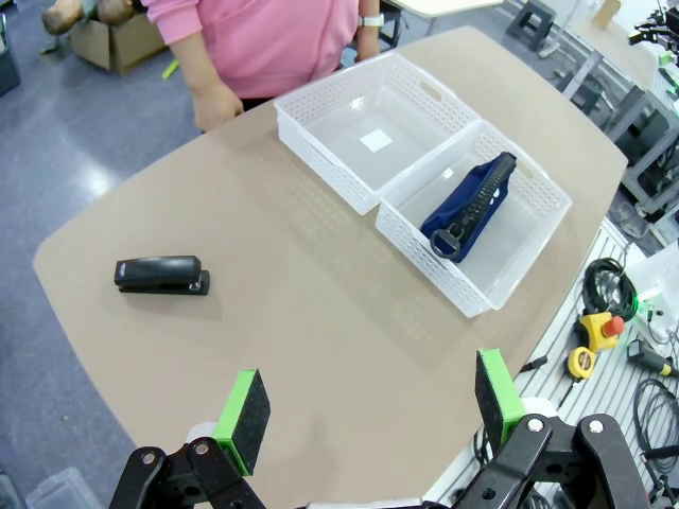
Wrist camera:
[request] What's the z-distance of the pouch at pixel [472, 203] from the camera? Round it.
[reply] 49 centimeters
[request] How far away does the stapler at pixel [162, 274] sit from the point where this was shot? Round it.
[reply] 42 centimeters
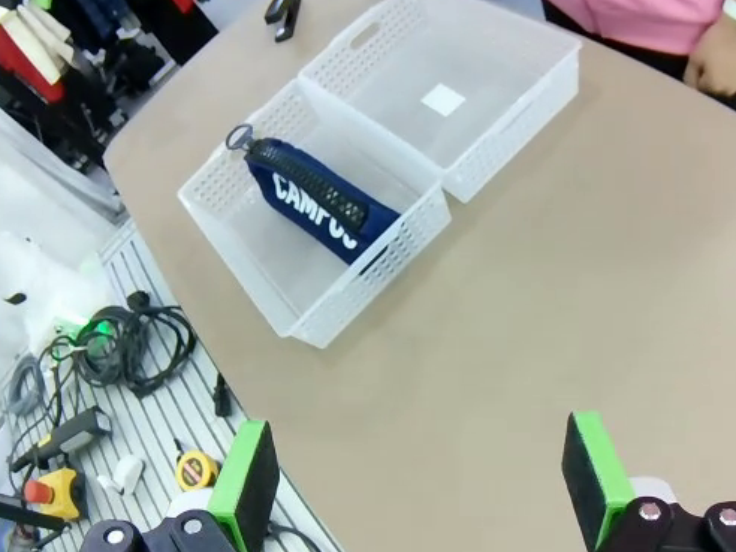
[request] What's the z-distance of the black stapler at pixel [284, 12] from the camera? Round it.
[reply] 83 centimeters
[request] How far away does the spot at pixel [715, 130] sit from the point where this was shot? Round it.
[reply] 47 centimeters
